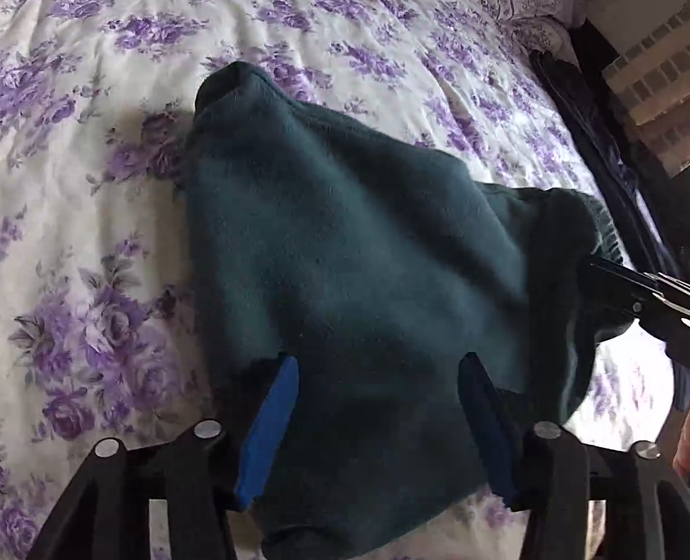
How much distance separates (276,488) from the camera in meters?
0.104

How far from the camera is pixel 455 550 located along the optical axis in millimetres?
119

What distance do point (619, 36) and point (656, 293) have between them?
91.2cm

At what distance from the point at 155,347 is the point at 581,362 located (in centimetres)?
21.3

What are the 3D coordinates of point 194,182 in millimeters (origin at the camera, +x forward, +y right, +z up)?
(124, -58, 36)

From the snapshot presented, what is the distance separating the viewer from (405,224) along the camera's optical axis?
6.07 inches

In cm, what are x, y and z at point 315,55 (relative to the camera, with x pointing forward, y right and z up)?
(20.5, -2.3, 15.0)

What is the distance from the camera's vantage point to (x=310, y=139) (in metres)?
0.140

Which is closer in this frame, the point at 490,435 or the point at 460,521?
the point at 490,435

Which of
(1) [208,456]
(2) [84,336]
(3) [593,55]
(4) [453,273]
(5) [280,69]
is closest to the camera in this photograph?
(1) [208,456]

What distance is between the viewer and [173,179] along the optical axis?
0.447 ft

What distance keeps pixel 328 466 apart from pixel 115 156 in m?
0.151

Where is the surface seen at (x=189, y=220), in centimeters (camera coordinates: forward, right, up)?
(12.4, -5.8, 2.2)

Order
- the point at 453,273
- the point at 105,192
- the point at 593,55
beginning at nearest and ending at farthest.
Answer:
the point at 105,192
the point at 453,273
the point at 593,55

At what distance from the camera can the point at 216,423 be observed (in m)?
0.077

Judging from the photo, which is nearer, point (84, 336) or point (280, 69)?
point (84, 336)

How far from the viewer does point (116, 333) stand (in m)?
0.106

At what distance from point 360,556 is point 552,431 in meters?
0.091

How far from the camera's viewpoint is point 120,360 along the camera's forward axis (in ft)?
0.342

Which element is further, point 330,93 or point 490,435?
point 330,93

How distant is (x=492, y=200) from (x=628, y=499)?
172mm

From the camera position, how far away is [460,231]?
0.159m
